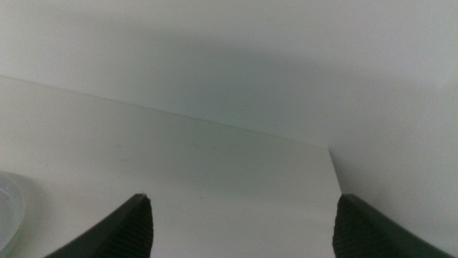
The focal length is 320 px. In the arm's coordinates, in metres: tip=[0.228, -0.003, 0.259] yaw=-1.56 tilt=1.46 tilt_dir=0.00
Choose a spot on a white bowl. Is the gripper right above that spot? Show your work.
White bowl: at (11, 199)
Spot straight below the gripper: below the image
Offset right in the image ≈ -0.242 m
Offset up in the image ≈ 0.219 m
Image right, in the arm's axes = (cos(yaw), sin(yaw)) = (cos(-1.56), sin(-1.56)) = (0.011, -1.000)
Image up, in the arm's axes = (-sin(yaw), cos(yaw)) = (1.000, 0.011)
Move = offset right * image right + offset up * image up = -0.242 * (0.011, -1.000) + 0.219 * (1.000, 0.011) = (0.216, 0.244) m
Target = tip + move = (0.228, -0.003) + (0.216, 0.244) = (0.444, 0.241) m
Length of the move = sqrt(0.216^2 + 0.244^2) = 0.326 m
Lined up (within 0.02 m)? 0.326 >= 0.02, so no
